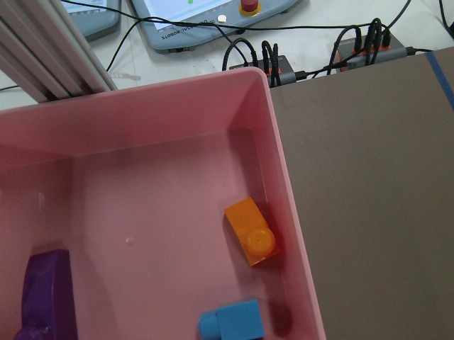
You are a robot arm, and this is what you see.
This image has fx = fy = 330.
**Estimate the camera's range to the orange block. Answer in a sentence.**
The estimated depth of the orange block from the camera is 29.0 cm.

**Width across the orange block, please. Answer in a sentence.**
The width of the orange block is 3.0 cm.

